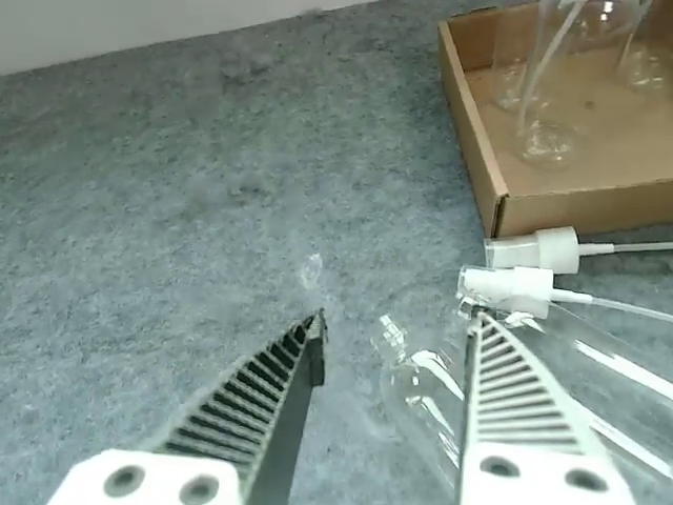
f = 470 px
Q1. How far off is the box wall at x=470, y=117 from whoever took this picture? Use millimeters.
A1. 247 millimeters

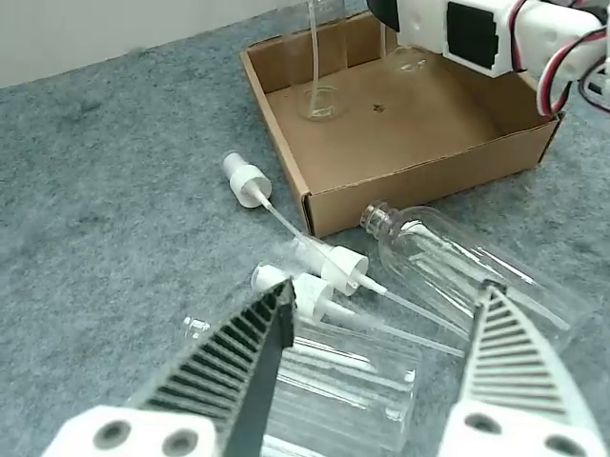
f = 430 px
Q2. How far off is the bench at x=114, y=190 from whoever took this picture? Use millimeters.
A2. 303 millimeters

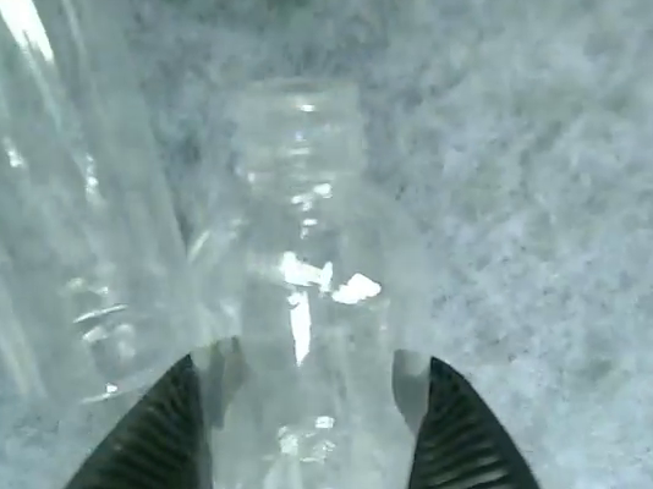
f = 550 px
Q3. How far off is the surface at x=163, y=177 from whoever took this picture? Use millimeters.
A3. 131 millimeters

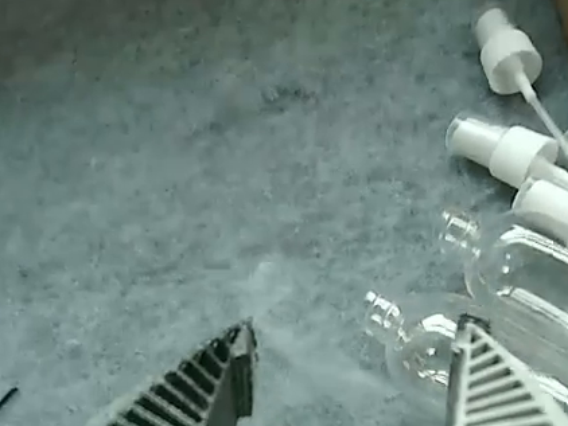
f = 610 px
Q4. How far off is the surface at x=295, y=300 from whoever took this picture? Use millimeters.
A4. 262 millimeters

